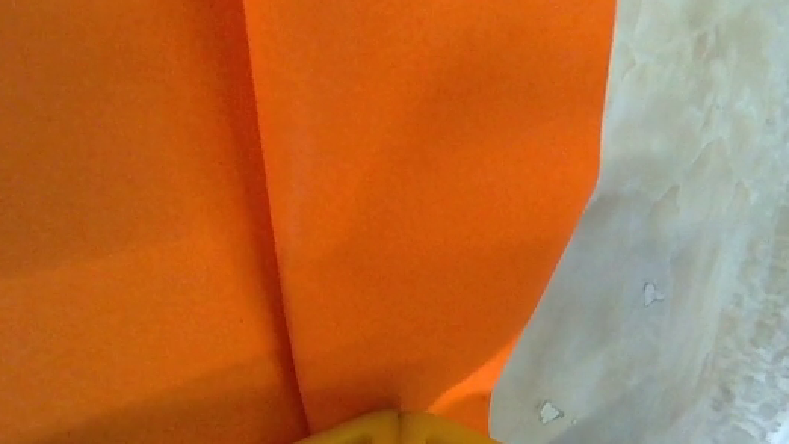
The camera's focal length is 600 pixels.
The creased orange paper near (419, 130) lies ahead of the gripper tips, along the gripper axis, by 8 mm.
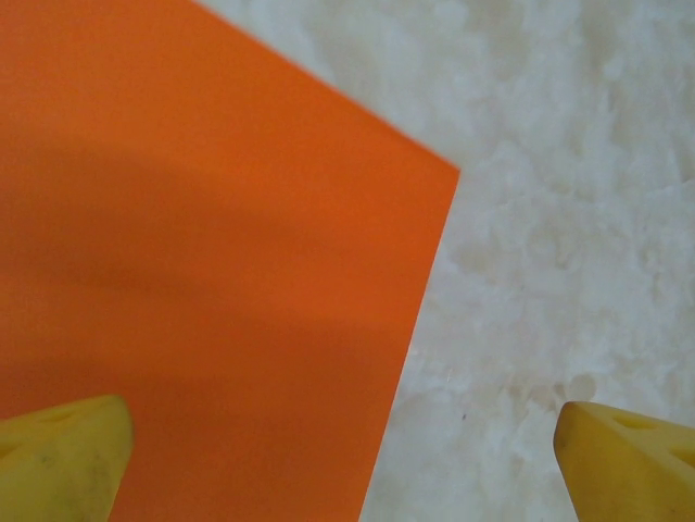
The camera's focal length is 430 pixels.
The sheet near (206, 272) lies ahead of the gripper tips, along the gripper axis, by 63 mm.
